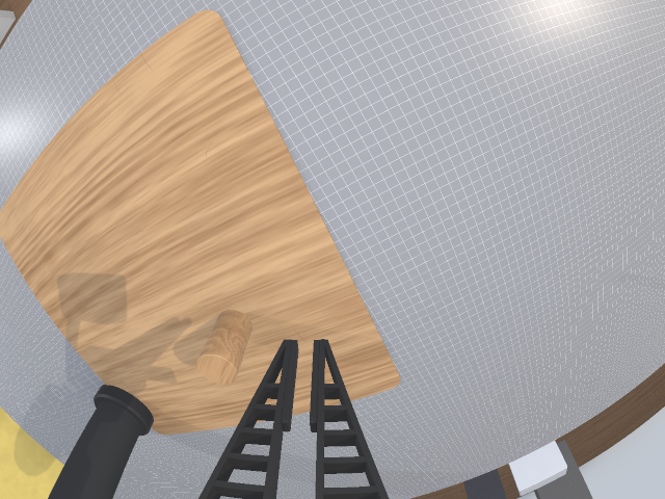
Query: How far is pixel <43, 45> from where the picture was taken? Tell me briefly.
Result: I'd say 6.1 in.
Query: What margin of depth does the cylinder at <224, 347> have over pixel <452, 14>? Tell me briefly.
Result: Around 2.2 in, I think.
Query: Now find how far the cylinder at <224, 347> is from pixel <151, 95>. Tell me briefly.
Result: That's roughly 7.6 in.
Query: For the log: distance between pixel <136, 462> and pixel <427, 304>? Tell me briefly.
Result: I get 23.4 in.
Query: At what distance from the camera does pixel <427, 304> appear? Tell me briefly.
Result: Around 10.1 in.
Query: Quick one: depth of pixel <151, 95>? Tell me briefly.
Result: It's roughly 7.3 in from the lens.
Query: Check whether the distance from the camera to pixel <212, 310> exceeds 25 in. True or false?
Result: False.
